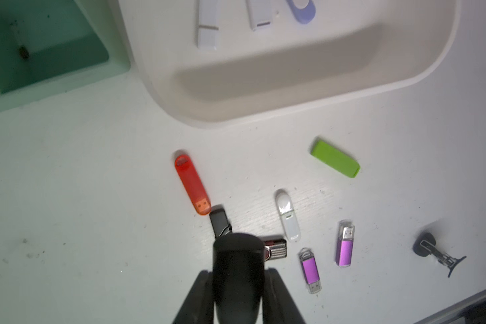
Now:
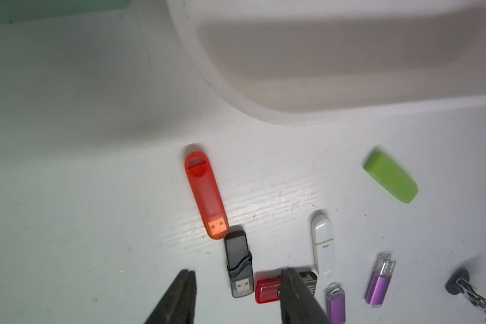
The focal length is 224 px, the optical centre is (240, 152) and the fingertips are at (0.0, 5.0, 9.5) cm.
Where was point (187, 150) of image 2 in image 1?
[176, 154]
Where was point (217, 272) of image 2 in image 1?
[208, 241]
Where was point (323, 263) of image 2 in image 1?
[289, 230]
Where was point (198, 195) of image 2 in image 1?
[186, 184]
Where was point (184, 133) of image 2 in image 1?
[172, 143]
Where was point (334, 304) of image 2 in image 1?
[306, 264]
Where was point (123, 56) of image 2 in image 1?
[128, 100]
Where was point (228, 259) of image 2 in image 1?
[214, 230]
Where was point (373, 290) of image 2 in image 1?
[340, 252]
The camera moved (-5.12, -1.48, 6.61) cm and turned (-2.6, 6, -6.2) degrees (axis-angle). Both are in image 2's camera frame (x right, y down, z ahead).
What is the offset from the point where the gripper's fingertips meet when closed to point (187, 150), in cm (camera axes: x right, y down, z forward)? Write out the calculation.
Same point in image 1: (176, 154)
Lens distortion: small
Corrected for the turn = (176, 154) rotated by (2.6, -6, 6.2) degrees = (150, 135)
Disparity in x = 150 - 187 = -37 px
Pixels from centre = 150 - 240 = -90 px
Depth = (focal length * move right - pixels from centre * move ahead) / disparity = (224 * (-5.12) - (-90) * 6.61) / (-37) = (-1146.88 - (-594.9)) / (-37) = -551.98 / (-37) = 14.9 cm
Right of the camera = (x - centre x) * depth / focal length = (187 - 240) * 14.9 / 224 = -3.5 cm
Down from the camera = (y - centre y) * depth / focal length = (150 - 152) * 14.9 / 224 = -0.1 cm
From the fingertips = (right, down, depth) - fingertips = (-3.5, -0.1, 14.9) - (0.0, 5.0, 9.5) = (-3.5, -5.1, 5.4) cm
Between the fingers? no
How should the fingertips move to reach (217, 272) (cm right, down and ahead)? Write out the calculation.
Same point in image 1: (208, 241)
Lens distortion: small
Corrected for the turn = (208, 241) rotated by (2.6, -6, 6.2) degrees = (175, 226)
Disparity in y = 226 - 272 = -46 px
Pixels from centre = 226 - 152 = 74 px
Depth = (focal length * move down - pixels from centre * move ahead) / disparity = (224 * (-1.48) - 74 * 6.61) / (-46) = (-331.52 - 489.14) / (-46) = -820.66 / (-46) = 17.8 cm
Right of the camera ≈ -1.9 cm
Down from the camera ≈ 8.9 cm
From the fingertips = (right, down, depth) - fingertips = (-1.9, 8.9, 17.8) - (0.0, 5.0, 9.5) = (-1.9, 3.9, 8.3) cm
Between the fingers? no
